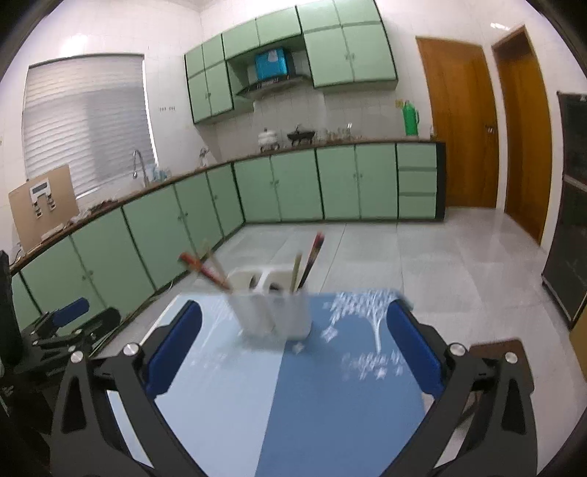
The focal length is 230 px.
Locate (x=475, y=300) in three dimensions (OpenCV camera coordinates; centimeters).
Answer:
(102.0, 34.2, 93.1)

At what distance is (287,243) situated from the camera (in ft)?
6.544

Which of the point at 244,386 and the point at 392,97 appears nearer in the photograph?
the point at 244,386

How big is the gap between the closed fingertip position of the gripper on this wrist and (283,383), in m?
0.272

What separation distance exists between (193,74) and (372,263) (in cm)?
288.0

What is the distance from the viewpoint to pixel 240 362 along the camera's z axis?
363 millimetres

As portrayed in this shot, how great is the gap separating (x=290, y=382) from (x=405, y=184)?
193.5 centimetres

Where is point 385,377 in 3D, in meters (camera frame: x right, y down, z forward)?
(0.144, 0.217, 0.287)

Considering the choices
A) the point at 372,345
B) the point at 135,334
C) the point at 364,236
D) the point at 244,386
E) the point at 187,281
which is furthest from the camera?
the point at 364,236

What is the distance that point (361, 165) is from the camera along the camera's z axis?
6.142 feet

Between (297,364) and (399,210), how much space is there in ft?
6.322

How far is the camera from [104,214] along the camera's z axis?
3.458 feet

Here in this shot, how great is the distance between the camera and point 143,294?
4.423 feet

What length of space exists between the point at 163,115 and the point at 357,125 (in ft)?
7.118

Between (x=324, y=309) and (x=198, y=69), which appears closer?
(x=324, y=309)

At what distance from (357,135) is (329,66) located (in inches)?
33.69

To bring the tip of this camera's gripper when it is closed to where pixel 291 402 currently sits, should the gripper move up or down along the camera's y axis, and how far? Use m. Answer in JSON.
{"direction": "down", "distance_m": 0.211}

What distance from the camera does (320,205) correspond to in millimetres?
2195

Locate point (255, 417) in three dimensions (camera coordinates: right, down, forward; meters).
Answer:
(-0.060, 0.268, 0.258)

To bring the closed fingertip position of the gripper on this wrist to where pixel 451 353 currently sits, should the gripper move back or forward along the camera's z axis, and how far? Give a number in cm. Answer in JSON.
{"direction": "back", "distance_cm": 6.8}

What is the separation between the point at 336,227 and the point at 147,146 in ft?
6.935

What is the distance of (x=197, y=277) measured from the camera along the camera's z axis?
168.0cm

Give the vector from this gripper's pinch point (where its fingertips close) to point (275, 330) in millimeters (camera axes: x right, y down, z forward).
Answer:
(-40, 146, 300)

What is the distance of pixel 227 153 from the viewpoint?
2.850m

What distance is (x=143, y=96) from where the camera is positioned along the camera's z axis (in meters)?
1.606

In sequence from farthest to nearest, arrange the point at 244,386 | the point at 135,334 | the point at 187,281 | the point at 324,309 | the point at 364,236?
the point at 364,236 → the point at 187,281 → the point at 135,334 → the point at 324,309 → the point at 244,386

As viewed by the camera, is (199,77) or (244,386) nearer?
(244,386)
